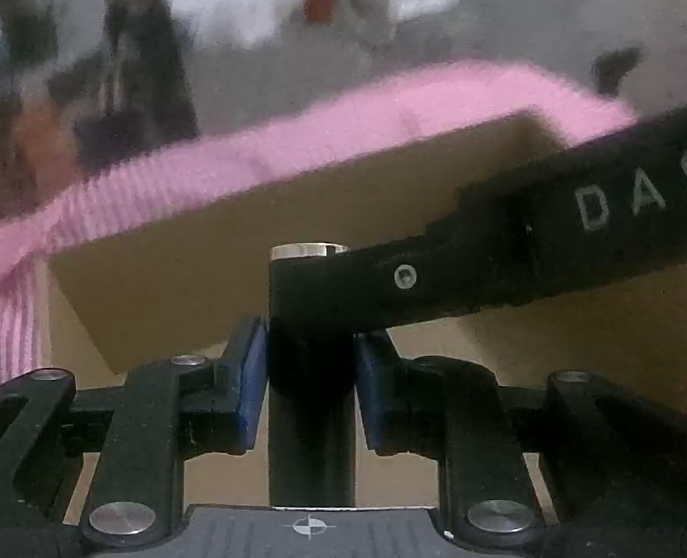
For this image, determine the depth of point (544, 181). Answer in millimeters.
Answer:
around 83 mm
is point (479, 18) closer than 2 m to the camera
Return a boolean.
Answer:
true
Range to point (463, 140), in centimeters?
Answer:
around 36 cm
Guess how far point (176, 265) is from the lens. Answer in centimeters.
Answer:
around 33 cm
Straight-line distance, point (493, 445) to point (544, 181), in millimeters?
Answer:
around 36 mm
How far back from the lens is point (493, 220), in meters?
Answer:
around 0.09 m
